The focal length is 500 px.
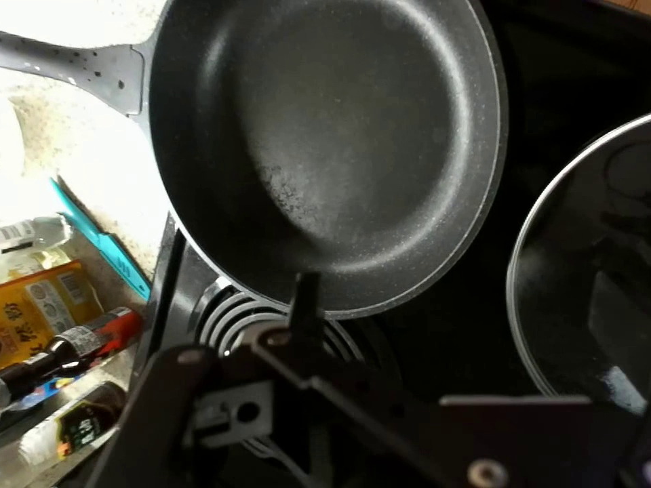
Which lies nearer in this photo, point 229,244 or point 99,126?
point 229,244

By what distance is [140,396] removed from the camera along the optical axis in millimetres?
98

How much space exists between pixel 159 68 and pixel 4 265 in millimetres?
335

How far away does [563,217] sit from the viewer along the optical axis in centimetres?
33.9

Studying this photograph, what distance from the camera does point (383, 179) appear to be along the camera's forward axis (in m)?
0.377

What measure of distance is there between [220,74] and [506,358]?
0.321 m

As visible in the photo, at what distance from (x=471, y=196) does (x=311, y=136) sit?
0.142 m

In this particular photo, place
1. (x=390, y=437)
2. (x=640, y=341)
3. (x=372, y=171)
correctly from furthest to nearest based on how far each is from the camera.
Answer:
(x=372, y=171) → (x=640, y=341) → (x=390, y=437)

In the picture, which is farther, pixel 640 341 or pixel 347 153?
pixel 347 153

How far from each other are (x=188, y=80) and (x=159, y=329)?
0.269m

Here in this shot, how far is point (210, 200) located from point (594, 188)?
0.292 metres

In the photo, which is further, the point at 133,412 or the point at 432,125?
the point at 432,125

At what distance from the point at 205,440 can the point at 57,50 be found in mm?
398

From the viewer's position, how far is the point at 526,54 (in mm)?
327

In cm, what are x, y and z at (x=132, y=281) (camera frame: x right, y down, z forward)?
(-22.0, 4.3, 59.2)

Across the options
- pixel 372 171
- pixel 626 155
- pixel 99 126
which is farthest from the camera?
pixel 99 126

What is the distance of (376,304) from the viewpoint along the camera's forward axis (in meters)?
0.341

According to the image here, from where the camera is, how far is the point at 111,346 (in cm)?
57.8

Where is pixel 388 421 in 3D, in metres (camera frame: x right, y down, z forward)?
(0.010, 0.029, 0.081)

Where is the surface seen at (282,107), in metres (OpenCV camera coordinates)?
(-0.034, -0.109, 0.400)

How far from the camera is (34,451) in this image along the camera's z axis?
59.7 centimetres

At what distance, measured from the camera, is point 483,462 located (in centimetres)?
6.9

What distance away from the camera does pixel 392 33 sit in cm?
34.8
